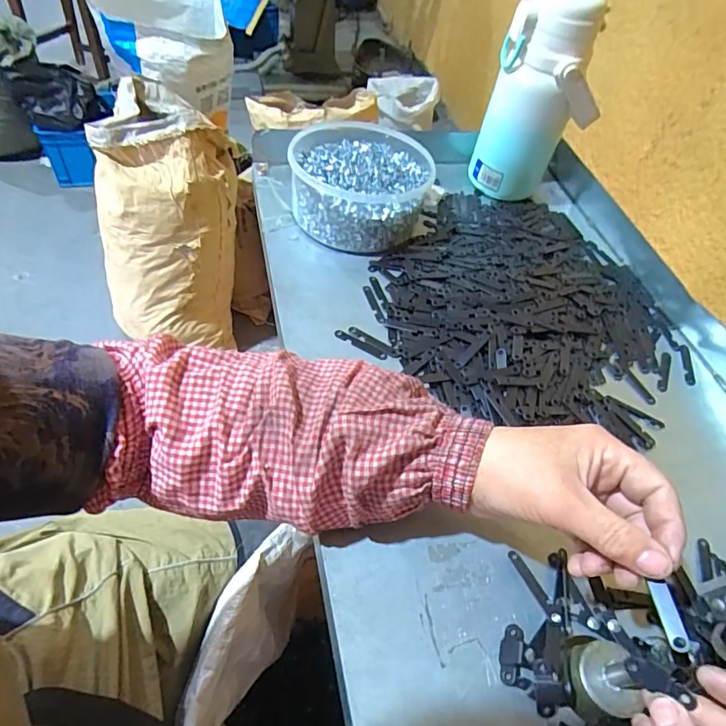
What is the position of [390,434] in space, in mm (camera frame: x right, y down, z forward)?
(16, 43, 280)

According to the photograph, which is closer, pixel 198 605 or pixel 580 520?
pixel 580 520

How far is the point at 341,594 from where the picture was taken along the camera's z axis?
29.0 centimetres

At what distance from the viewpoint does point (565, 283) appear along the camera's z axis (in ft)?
1.679

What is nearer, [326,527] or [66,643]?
[326,527]

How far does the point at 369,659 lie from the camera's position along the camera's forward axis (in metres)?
0.268

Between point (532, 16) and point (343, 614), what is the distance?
1.864ft

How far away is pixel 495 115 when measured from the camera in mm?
593

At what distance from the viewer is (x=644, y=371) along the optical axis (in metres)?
0.462

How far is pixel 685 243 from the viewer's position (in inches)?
52.84

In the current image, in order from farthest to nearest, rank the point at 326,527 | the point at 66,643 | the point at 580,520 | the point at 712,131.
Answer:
the point at 712,131 → the point at 66,643 → the point at 326,527 → the point at 580,520

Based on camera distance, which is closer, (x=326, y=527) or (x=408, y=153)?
(x=326, y=527)

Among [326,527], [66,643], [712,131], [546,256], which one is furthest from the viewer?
[712,131]

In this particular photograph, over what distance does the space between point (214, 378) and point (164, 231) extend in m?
0.952

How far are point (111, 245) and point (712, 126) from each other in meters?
1.504

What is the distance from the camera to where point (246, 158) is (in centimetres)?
153.6

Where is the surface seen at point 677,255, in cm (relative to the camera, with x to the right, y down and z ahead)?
(84.9, -28.0, 136.6)

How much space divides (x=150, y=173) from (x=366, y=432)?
104.9cm

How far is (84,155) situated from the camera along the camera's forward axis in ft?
5.913

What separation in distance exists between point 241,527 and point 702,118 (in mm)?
1497

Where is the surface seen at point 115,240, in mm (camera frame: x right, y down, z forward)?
(-580, -278, 1148)

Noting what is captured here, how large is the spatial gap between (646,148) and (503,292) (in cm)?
130.4

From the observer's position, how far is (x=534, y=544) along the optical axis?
0.330m
